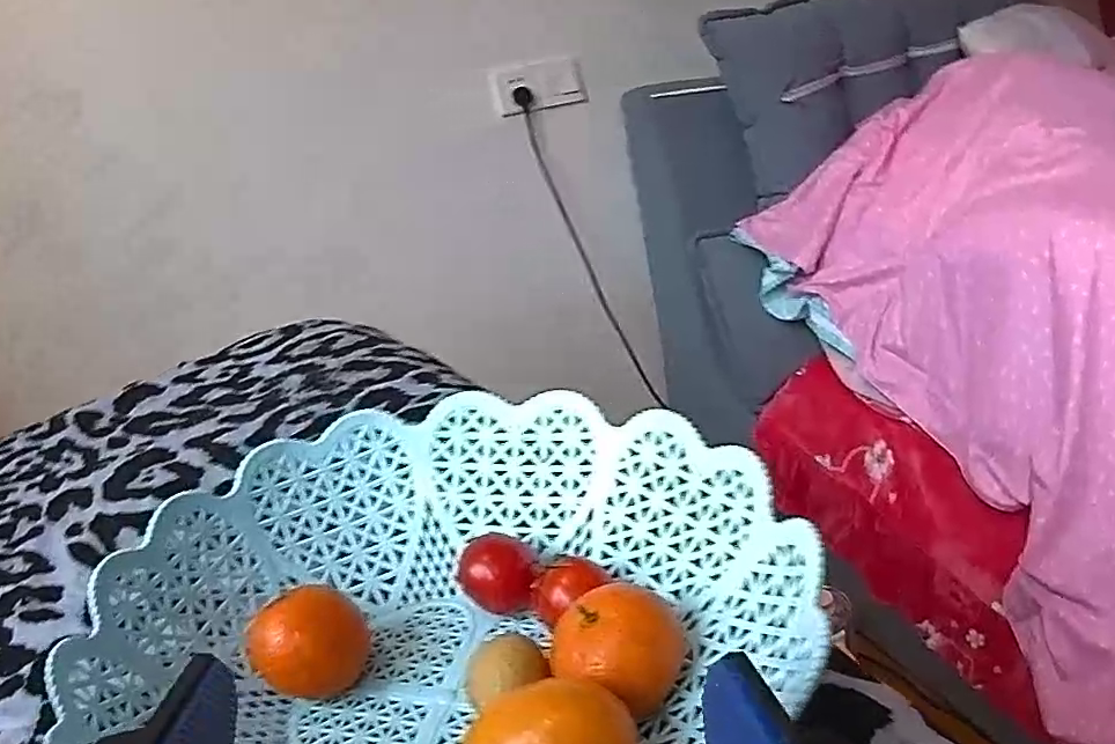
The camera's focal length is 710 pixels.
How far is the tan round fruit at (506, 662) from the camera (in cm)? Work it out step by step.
Real span: about 2.3 cm
Edges: (463, 685), (538, 647)
Span in pixels = sqrt((538 - 463)^2 + (685 - 647)^2) = 84 px
Depth = focal length * real span / span in pixels = 710 * 2.3 / 84 = 19.4 cm
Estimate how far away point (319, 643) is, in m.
0.211
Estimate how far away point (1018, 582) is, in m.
0.642
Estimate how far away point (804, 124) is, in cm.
105.2
